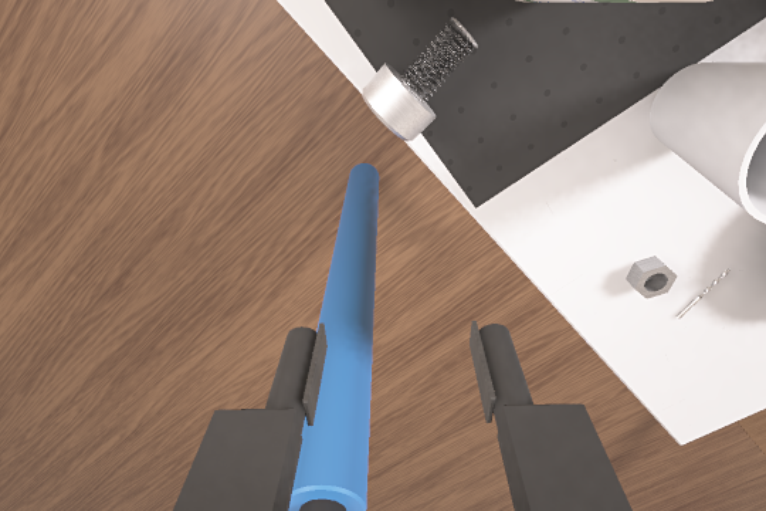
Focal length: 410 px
Which one is the hand closer to, the cup or the bolt at (x=416, y=84)?

bolt

Relative to where the hand is now, is the nut left or right?

right

whats the distance gripper tips -> the drill bit at (x=700, y=297)
In millimetres, please. Just the number.

290

is point (x=474, y=70) left of the jaws
Reply YES or NO.

NO

Give the lateral move that would center the gripper on point (x=691, y=39). In millimetres, please.

162 right

Distance from the end of the fingers to point (x=589, y=87), please. In millimetres, please. Just the number.

191

